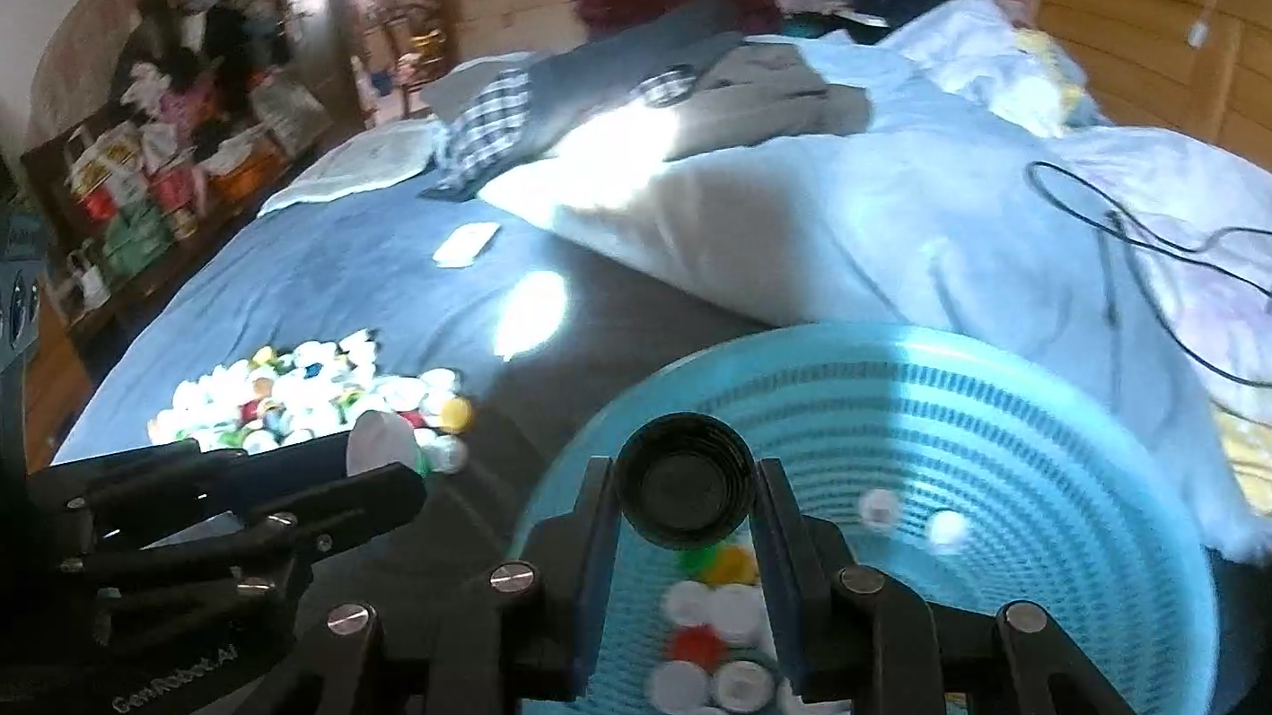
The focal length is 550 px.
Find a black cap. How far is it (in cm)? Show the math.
Pixel: (686, 486)
Endpoints: (655, 419), (716, 541)
Span in pixels = √((716 - 655)² + (541 - 419)²) = 136 px
Real span ≈ 3.4 cm
Distance = focal length · real span / span in pixels = 550 · 3.4 / 136 = 13.8 cm
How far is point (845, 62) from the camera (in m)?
1.061
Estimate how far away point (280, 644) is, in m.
0.071
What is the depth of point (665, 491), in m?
0.130
